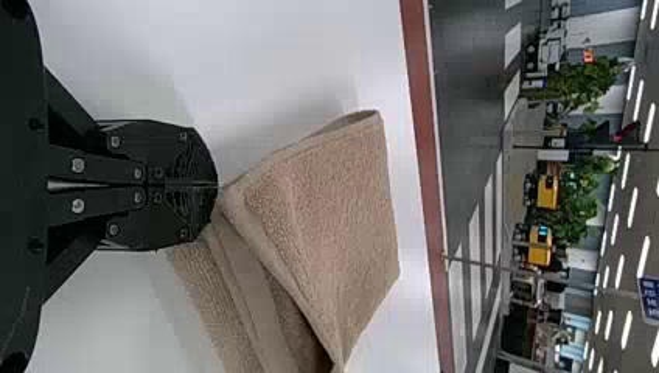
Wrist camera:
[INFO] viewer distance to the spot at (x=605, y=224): 7.6 m
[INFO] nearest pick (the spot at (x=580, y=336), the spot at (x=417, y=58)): The spot at (x=417, y=58)
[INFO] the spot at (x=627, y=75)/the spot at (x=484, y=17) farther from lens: The spot at (x=627, y=75)
